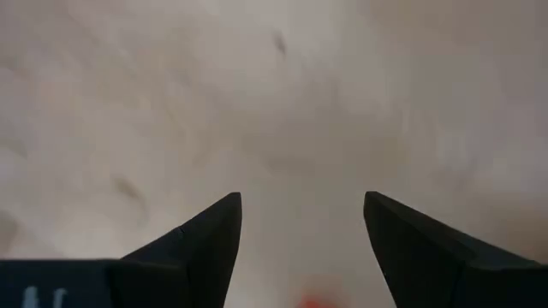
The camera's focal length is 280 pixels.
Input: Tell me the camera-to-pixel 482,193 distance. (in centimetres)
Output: roughly 14.0cm
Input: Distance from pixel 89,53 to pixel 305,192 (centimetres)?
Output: roughly 14.4cm
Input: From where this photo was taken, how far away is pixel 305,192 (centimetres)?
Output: roughly 15.4cm
